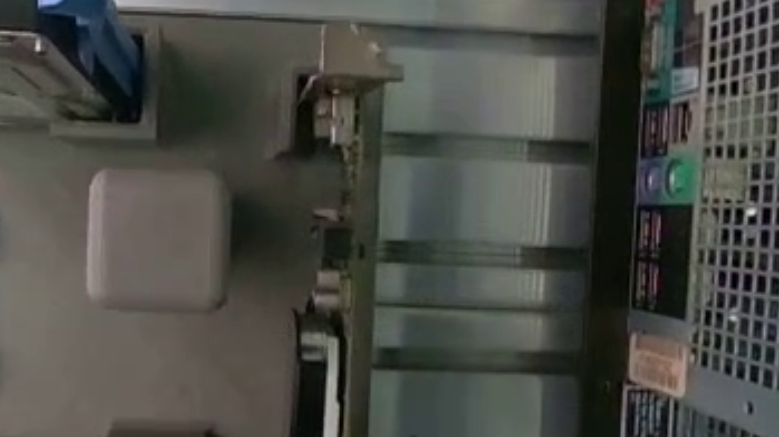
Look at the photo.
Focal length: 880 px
the rounded square grey block at <159, 221> camera depth: 0.178 m.
object width the rounded square grey block at <159, 221>: 0.029 m.
